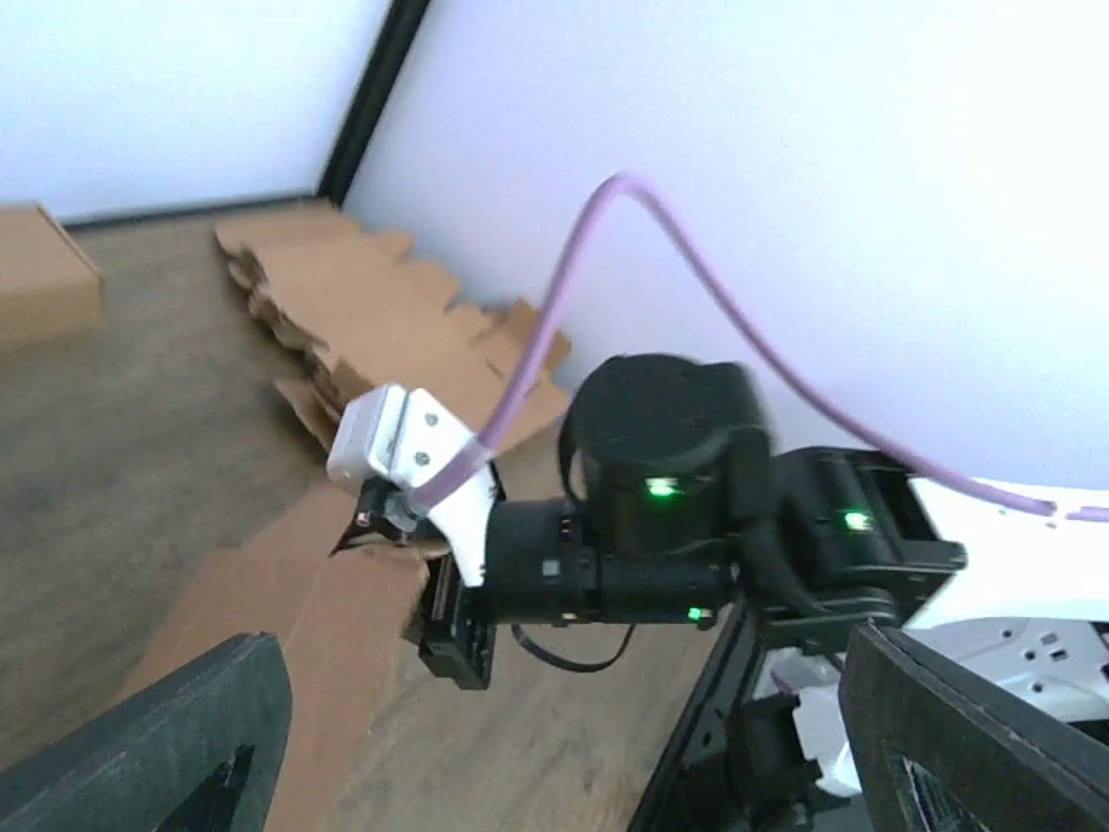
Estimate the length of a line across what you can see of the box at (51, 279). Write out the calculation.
Physical span ≈ 9.6 cm
Endpoints: (51, 219), (51, 337)
Span in pixels = 337 − 219 = 118 px
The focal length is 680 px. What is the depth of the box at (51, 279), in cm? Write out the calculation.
Distance from the camera = focal length × physical span ÷ span in pixels = 680 × 9.6 ÷ 118 = 55.3 cm
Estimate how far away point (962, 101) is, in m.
0.573
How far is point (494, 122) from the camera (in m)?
0.782
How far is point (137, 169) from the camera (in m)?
0.654
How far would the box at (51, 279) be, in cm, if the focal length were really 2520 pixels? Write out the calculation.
Distance from the camera = focal length × physical span ÷ span in pixels = 2520 × 9.6 ÷ 118 = 205.0 cm
